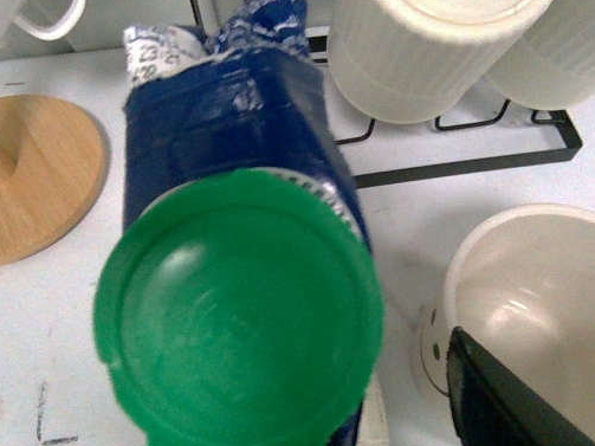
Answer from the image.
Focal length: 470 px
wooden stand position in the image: <8, 182>
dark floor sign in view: No
